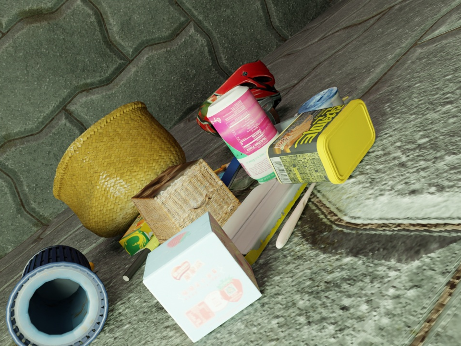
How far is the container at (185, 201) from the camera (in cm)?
78.2
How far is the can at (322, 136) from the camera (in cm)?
63.3
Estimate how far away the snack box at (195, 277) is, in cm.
50.2
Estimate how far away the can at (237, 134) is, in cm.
78.5
